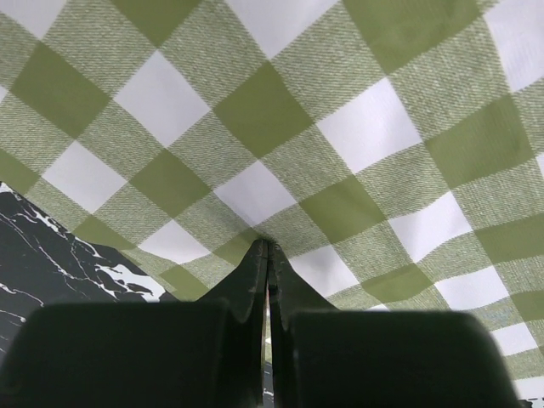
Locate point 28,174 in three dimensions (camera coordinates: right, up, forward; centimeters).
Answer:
(-10.7, 1.4, 14.3)

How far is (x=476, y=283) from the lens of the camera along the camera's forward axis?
0.145 metres

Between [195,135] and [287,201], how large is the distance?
0.141ft

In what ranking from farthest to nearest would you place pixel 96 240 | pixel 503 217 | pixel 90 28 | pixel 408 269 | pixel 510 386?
1. pixel 96 240
2. pixel 408 269
3. pixel 503 217
4. pixel 90 28
5. pixel 510 386

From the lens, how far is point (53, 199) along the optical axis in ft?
0.493

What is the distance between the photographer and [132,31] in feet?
0.322

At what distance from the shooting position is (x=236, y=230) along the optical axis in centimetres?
14.6

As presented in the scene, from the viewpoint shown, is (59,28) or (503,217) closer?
(59,28)

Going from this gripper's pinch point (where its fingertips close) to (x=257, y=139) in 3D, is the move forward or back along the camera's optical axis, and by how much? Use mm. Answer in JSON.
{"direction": "back", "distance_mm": 33}

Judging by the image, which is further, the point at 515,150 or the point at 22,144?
the point at 22,144

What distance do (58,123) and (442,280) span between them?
6.70 inches

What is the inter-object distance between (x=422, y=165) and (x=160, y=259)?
128 millimetres

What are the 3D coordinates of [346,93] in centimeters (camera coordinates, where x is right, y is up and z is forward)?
(2.2, 3.5, 10.1)

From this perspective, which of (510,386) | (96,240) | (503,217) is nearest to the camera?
(510,386)

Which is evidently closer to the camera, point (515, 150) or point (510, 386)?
point (510, 386)

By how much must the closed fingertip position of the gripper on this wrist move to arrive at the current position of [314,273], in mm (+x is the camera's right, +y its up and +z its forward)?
(22, -12, 7)

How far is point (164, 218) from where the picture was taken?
14.7 centimetres

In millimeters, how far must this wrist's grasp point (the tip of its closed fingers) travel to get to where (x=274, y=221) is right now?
16

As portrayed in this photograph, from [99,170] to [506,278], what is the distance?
17.6 cm

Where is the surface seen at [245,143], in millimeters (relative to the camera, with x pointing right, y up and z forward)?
(-10, 23, 118)

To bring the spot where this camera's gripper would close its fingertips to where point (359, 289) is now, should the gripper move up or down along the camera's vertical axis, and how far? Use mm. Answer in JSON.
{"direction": "down", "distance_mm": 20}

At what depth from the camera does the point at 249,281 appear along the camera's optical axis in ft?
0.315

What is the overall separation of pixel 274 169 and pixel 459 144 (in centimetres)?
6.2

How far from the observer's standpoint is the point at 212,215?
0.142 metres

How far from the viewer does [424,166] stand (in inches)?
4.43

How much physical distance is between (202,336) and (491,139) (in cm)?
10.5

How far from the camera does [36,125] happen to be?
0.407 feet
